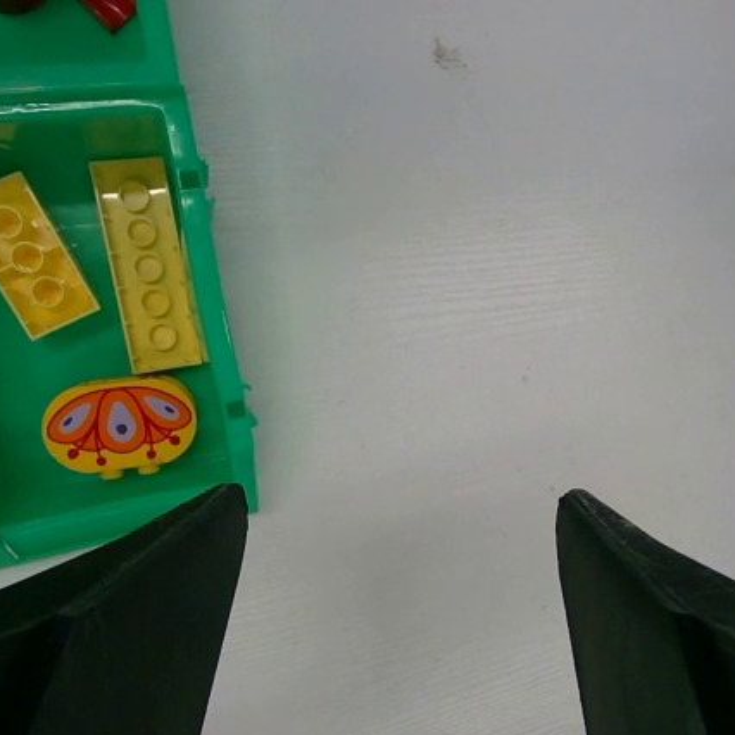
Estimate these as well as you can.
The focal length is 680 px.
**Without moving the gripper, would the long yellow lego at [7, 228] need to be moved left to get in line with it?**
no

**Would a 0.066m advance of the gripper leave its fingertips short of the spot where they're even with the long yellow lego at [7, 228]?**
yes

